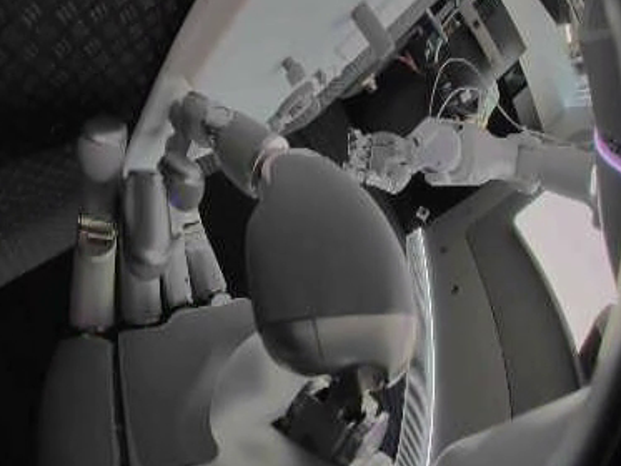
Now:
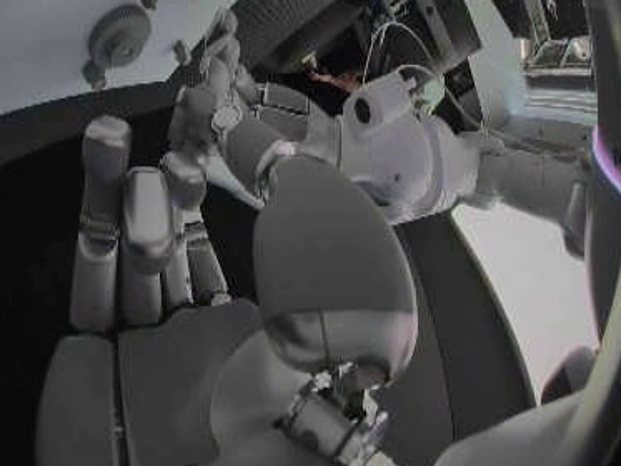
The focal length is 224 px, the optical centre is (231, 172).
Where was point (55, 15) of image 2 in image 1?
[282, 89]
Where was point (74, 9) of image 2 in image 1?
[289, 85]
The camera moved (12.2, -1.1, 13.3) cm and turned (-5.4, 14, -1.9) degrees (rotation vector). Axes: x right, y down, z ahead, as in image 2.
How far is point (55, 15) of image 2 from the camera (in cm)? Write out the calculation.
In image 1: (282, 89)
Lens distortion: too large to triangulate
Depth ≈ 11.2 cm
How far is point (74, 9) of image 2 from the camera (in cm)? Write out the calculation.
In image 1: (289, 85)
Lens distortion: too large to triangulate
Depth ≈ 12.0 cm
